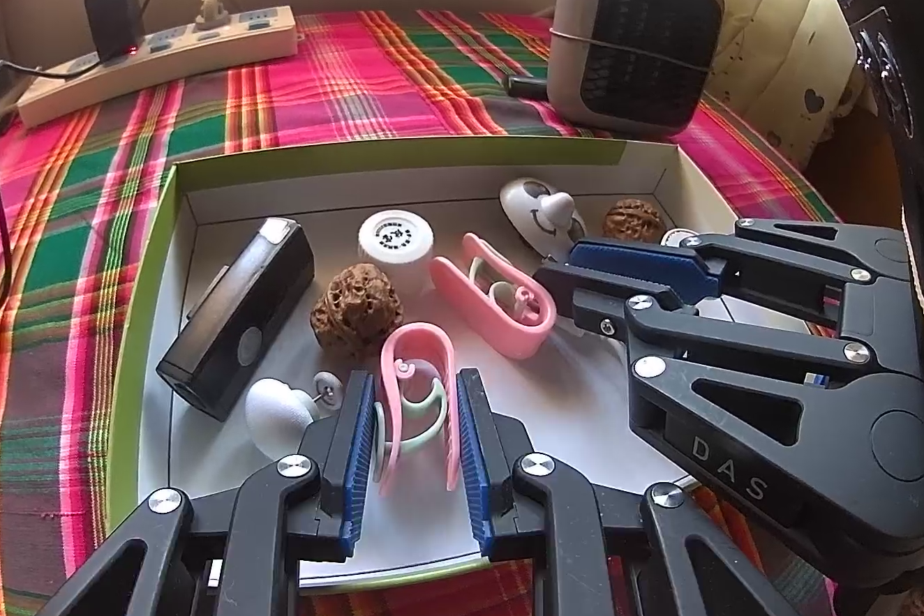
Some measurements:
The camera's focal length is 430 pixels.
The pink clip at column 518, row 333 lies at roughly 0.133 metres from the camera.
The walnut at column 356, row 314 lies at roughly 0.122 metres from the camera.
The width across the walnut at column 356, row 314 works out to 0.024 metres.
